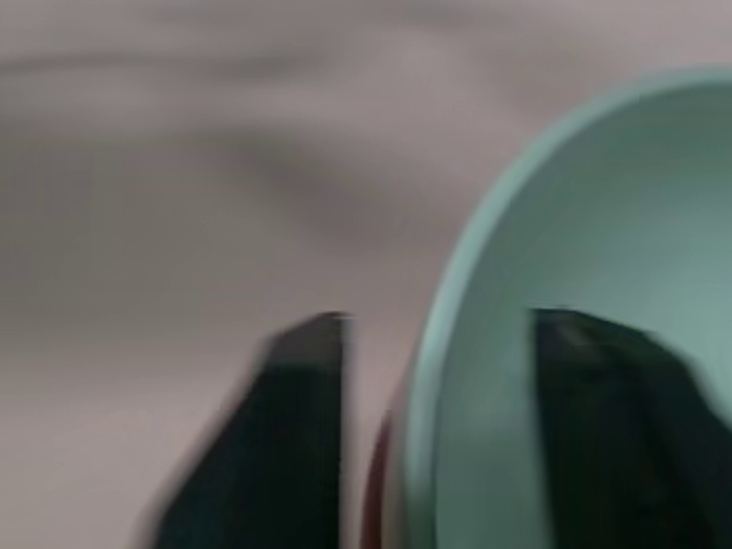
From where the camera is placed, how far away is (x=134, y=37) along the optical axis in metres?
0.25

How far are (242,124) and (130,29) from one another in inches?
2.16

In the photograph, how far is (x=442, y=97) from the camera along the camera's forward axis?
251mm

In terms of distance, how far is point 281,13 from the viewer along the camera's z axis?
266 mm

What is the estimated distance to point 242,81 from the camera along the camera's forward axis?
9.48 inches

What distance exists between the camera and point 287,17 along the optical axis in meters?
0.27

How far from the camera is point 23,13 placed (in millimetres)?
246

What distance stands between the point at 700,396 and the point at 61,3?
0.787 feet

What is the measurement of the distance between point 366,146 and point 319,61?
0.04m

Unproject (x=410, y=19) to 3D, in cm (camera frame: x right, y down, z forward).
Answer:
(1.6, -9.0, 27.6)

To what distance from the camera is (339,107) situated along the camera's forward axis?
240 millimetres

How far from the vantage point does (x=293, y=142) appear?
0.746ft

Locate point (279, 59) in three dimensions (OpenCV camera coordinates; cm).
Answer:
(-2.7, -6.8, 25.0)

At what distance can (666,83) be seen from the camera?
0.12m

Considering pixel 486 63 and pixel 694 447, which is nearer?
pixel 694 447

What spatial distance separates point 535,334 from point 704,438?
0.083 feet

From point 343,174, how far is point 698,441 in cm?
16.3

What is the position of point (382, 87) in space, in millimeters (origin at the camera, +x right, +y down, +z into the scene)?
(5, -59, 249)
